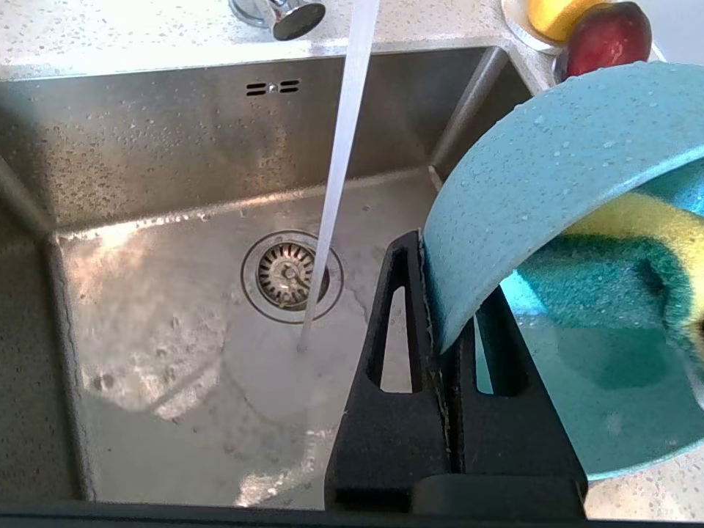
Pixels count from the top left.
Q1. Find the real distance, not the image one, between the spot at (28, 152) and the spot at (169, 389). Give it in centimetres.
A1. 24.8

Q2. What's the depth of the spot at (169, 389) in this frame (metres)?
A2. 0.485

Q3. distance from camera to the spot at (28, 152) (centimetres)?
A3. 42.9

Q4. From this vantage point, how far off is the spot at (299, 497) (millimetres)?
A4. 461

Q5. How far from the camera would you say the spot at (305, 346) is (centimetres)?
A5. 52.5

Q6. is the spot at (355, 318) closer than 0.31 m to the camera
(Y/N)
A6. N.

